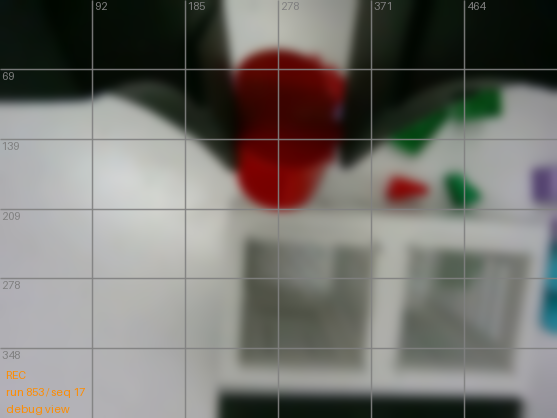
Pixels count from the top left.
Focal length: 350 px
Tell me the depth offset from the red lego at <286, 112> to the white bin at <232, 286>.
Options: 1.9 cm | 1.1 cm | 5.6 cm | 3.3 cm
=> 5.6 cm
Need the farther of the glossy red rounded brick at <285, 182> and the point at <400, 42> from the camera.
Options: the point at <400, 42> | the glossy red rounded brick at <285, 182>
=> the glossy red rounded brick at <285, 182>
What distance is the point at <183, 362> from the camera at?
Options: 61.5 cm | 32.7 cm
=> 32.7 cm
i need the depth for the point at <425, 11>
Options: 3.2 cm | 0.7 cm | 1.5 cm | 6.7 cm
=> 6.7 cm
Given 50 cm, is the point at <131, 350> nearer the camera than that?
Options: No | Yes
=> Yes
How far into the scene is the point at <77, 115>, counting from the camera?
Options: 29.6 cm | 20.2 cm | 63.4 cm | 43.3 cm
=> 29.6 cm
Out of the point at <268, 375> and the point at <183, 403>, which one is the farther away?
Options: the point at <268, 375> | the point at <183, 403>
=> the point at <183, 403>
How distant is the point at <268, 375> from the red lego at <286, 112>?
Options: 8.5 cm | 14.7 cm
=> 14.7 cm
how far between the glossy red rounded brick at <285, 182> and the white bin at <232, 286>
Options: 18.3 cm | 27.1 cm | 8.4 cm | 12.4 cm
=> 8.4 cm
